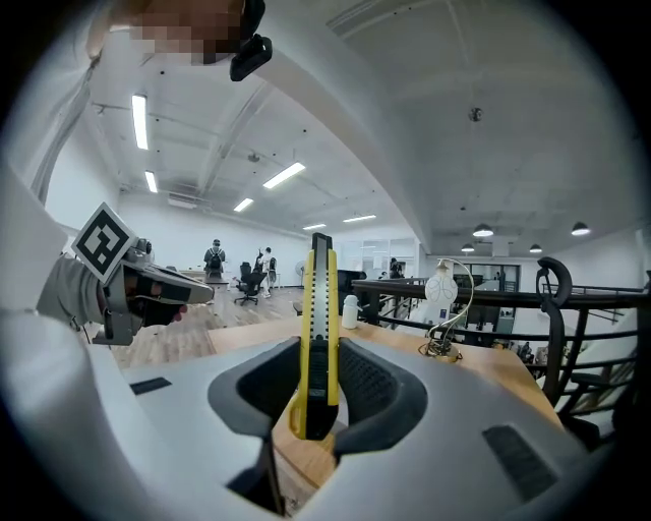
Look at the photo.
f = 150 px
1. Give a pixel on the knife, and its distance along the optical axis in m.
(317, 327), 0.11 metres
